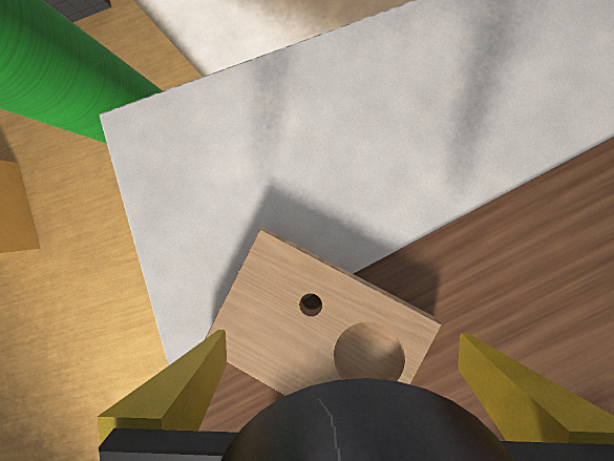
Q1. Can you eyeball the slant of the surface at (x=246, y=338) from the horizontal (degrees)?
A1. 0 degrees

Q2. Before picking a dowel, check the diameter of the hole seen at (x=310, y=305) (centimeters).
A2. 1.2 cm

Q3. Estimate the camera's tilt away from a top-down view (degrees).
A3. 5 degrees

